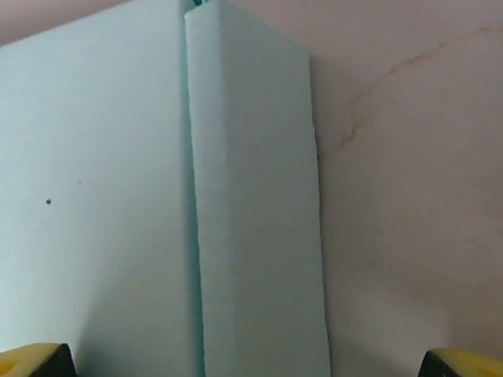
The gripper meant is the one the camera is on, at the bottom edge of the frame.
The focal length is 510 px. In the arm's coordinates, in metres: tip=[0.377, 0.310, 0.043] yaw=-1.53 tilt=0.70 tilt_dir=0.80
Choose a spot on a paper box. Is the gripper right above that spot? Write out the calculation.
Paper box: at (8, 265)
Where the gripper would land: (246, 369)
Offset right in the image ≈ -0.054 m
Offset up in the image ≈ 0.016 m
Image right, in the arm's axes = (cos(yaw), sin(yaw)) = (cos(-1.53), sin(-1.53)) = (0.041, -0.999)
Image up, in the arm's axes = (-sin(yaw), cos(yaw)) = (0.999, 0.041)
Move = offset right * image right + offset up * image up = -0.054 * (0.041, -0.999) + 0.016 * (0.999, 0.041) = (0.014, 0.055) m
New position = tip + move = (0.377, 0.310) + (0.014, 0.055) = (0.391, 0.365) m
Distance to move = sqrt(0.014^2 + 0.055^2) = 0.057 m
Lined up (within 0.02 m)? 0.057 >= 0.02, so no
